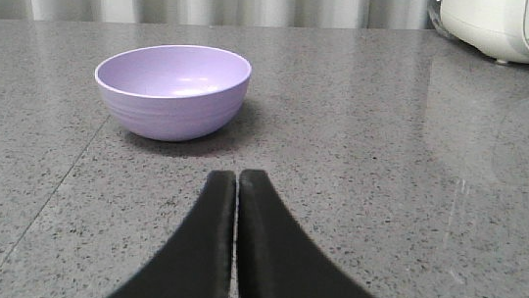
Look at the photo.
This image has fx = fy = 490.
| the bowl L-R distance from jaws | left: 58 millimeters |
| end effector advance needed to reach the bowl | 228 millimeters |
